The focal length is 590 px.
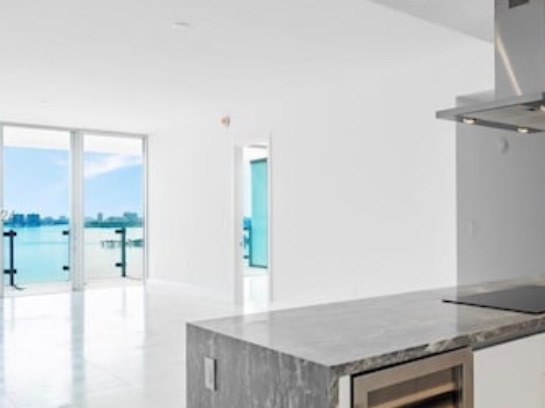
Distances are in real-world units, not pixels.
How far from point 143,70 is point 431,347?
4.93 m

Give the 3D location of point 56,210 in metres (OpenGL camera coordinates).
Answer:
(-3.48, -0.11, -10.00)

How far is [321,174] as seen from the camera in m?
6.65

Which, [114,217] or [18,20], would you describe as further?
[114,217]

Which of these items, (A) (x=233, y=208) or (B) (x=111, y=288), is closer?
(A) (x=233, y=208)

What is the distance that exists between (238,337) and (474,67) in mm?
3833

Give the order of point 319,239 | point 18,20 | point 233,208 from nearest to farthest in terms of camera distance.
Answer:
point 18,20 → point 319,239 → point 233,208

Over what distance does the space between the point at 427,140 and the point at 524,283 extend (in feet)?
7.55

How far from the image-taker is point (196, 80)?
6495 millimetres

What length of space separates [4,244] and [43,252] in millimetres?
612

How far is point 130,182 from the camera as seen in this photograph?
10.7 meters

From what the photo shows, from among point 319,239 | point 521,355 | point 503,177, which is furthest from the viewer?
point 319,239

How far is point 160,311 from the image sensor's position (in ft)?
24.8

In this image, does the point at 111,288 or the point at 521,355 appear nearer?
the point at 521,355

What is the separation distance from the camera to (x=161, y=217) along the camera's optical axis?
1015 cm

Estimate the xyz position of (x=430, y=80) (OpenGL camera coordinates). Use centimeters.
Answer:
(146, 114, -535)

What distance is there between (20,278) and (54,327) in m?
3.62

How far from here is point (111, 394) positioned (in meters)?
4.11

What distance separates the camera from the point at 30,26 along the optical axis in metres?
4.68

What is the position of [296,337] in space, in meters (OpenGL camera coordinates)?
(0.08, -0.44, -1.96)

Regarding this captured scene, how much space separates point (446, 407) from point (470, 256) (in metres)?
3.49

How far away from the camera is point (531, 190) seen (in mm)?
5973

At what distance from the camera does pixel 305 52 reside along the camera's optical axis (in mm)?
5246
